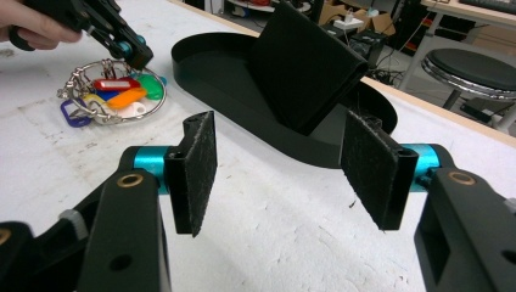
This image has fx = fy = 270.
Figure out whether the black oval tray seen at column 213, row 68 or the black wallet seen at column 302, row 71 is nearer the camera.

The black wallet is the nearer one.

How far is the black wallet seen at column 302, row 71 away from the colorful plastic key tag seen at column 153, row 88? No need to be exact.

~17 centimetres

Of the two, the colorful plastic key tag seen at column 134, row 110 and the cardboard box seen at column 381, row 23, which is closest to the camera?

The colorful plastic key tag is nearer.

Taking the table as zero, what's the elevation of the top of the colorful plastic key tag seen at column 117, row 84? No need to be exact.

It reaches 2 centimetres.

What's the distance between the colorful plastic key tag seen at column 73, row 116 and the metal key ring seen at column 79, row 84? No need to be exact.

Straight line: 4 centimetres.

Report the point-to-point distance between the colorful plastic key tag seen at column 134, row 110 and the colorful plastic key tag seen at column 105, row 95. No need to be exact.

Around 3 centimetres, point to point.

